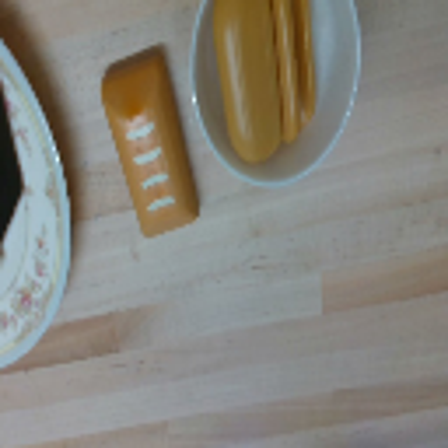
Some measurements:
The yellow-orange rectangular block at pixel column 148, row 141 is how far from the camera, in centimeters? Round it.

Around 31 cm.

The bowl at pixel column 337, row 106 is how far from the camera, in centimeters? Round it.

Around 31 cm.

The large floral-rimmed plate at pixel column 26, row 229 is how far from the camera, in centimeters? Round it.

Around 35 cm.

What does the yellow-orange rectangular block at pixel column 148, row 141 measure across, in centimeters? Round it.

Around 5 cm across.

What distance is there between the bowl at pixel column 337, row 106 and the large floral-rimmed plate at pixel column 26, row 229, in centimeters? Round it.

Somewhere around 25 cm.

